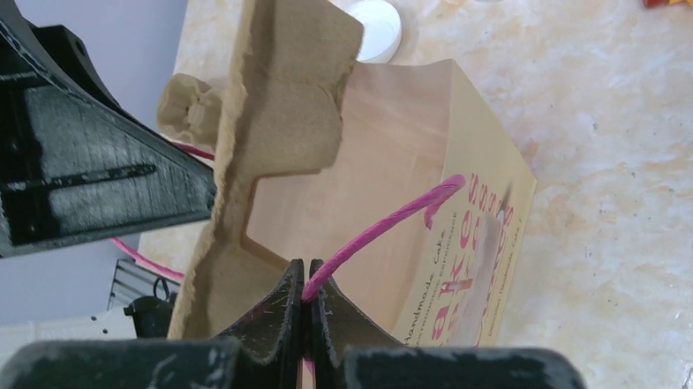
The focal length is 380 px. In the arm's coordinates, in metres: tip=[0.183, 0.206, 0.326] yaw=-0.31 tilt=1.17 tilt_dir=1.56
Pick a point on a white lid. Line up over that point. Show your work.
White lid: at (374, 55)
Spot straight below the gripper: (484, 285)
Gap right in the image ≈ -0.097 m
Gap up in the image ≈ 0.288 m
Image right, in the arm's axes = (cos(yaw), sin(yaw)) = (cos(-0.31), sin(-0.31)) = (0.952, -0.305)
Image up, in the arm's axes = (-sin(yaw), cos(yaw)) = (0.305, 0.952)
Move = gap right * image right + gap up * image up = -0.097 * (0.952, -0.305) + 0.288 * (0.305, 0.952) = (-0.005, 0.304) m
Goal = tip + move = (0.183, 0.206) + (-0.005, 0.304) = (0.178, 0.510) m
Distance to move = sqrt((-0.005)^2 + 0.304^2) = 0.304 m
Lined up already (within 0.02 m)? 0.304 >= 0.02, so no
